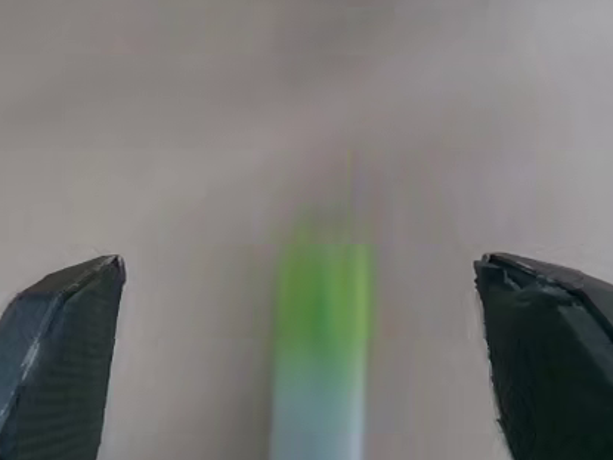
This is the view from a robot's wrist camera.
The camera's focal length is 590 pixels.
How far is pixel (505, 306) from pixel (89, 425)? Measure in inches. 2.5 inches
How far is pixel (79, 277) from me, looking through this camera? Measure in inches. 3.2 inches
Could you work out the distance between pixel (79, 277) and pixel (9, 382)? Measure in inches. 1.0 inches
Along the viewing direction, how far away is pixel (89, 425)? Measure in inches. 3.0 inches
